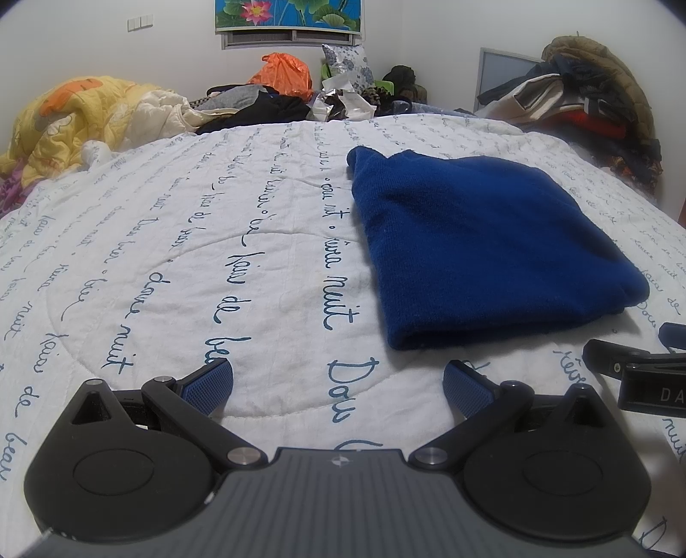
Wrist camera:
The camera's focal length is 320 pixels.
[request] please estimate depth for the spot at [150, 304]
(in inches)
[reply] 7.5 inches
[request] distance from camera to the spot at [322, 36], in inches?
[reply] 77.9 inches
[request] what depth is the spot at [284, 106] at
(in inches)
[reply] 30.0 inches
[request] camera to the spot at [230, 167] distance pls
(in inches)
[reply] 16.4 inches
